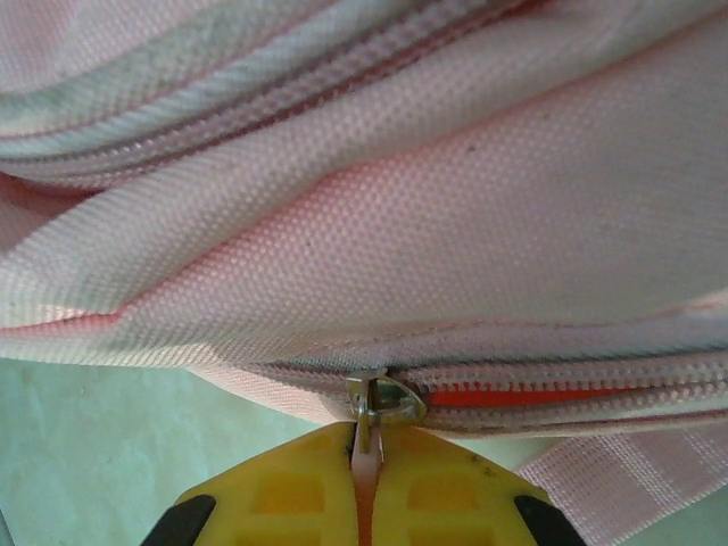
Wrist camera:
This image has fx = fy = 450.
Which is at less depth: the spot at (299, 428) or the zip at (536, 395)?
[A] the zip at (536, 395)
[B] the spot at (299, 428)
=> A
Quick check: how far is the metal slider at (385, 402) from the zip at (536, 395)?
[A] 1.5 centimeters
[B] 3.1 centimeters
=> B
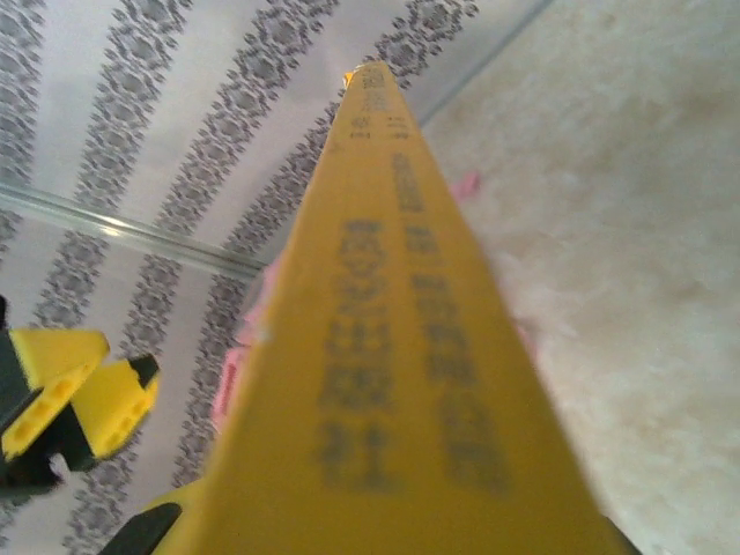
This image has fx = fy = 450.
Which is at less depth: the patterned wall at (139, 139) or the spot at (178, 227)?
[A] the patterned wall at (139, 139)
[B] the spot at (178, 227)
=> A
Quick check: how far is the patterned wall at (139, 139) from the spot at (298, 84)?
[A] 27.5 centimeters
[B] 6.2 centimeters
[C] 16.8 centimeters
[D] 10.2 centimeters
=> A
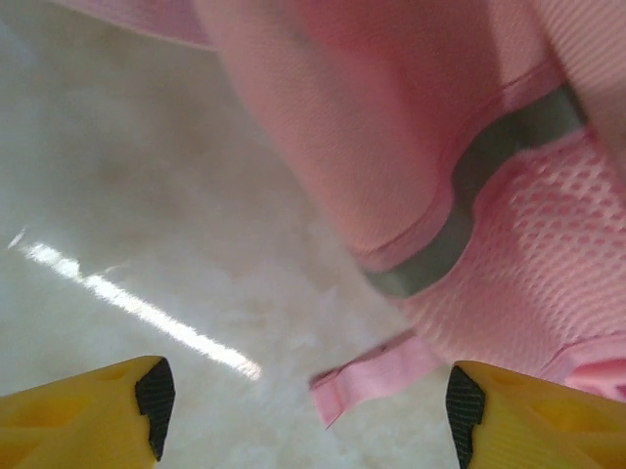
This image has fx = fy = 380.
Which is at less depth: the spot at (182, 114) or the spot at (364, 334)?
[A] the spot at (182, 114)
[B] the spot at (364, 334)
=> A
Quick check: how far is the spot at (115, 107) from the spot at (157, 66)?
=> 1.7 centimeters.
